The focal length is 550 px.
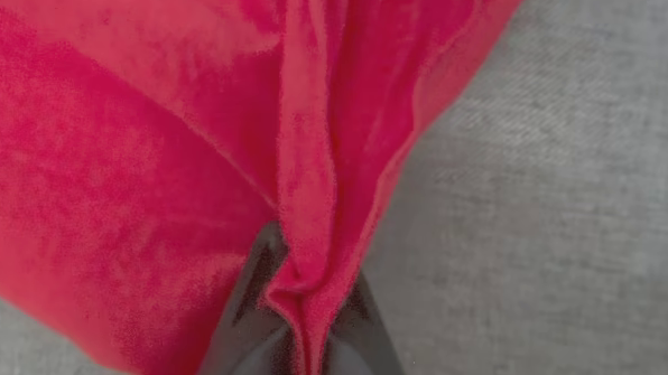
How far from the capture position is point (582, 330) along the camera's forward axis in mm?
102

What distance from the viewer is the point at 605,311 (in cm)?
10.2

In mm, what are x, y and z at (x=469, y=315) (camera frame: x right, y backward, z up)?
(24, -103, -22)

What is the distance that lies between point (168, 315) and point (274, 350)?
1.23 inches

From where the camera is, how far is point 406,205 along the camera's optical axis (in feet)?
0.34

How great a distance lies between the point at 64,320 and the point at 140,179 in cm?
3.0

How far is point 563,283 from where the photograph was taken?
10.2 cm

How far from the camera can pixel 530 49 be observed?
101 mm

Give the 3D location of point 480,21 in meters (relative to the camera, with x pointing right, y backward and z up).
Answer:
(0.025, -0.095, 0.028)

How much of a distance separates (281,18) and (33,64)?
0.05 m

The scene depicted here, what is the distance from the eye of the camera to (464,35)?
94 mm

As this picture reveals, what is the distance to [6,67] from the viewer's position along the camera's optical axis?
3.88 inches

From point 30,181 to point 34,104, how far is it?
1.4 cm

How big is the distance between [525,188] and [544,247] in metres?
0.01

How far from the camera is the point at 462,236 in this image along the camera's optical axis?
0.336 ft

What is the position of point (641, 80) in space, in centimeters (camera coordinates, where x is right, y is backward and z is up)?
(5.4, -10.1, 1.9)

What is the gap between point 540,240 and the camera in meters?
0.10
